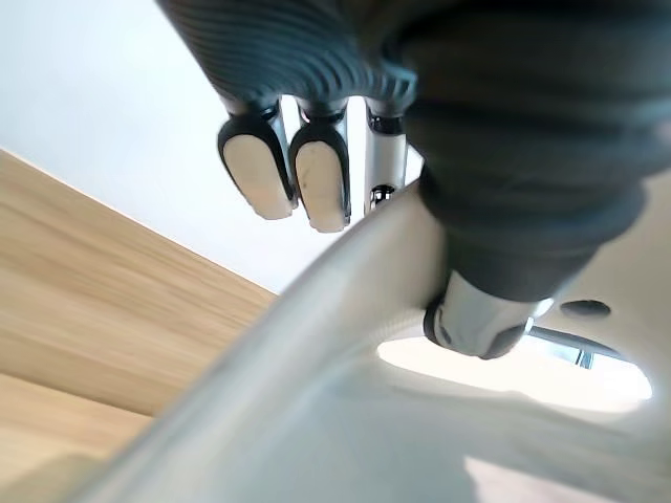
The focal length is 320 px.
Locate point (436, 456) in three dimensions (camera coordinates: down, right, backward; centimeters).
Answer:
(7.6, 3.6, -12.5)

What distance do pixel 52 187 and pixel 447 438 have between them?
0.612 feet

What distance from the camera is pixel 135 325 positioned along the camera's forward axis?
150 millimetres

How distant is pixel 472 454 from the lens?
12.0 centimetres

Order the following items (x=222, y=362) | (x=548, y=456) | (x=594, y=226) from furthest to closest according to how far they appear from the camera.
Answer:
(x=548, y=456) → (x=222, y=362) → (x=594, y=226)

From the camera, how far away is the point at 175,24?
60 mm

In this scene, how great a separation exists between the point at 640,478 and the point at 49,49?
0.295 metres

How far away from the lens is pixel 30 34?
0.132m

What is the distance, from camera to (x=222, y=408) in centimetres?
8.3

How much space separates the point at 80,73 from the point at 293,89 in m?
0.134

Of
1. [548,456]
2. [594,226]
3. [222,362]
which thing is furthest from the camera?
[548,456]

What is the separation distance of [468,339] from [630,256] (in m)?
0.050

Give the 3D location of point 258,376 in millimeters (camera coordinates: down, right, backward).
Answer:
(31, -23, -86)

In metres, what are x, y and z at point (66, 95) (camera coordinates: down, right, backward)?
(-0.073, -0.123, -0.140)

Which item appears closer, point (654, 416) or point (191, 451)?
point (191, 451)

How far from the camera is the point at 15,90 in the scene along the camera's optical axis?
13.0cm

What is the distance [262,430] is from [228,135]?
89 mm

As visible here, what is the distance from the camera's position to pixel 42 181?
5.02 inches

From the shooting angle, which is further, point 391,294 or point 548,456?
point 548,456

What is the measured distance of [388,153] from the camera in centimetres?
9.8

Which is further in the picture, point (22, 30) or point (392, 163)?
point (22, 30)

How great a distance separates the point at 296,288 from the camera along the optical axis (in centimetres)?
8.8

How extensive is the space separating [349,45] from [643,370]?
15.1 cm
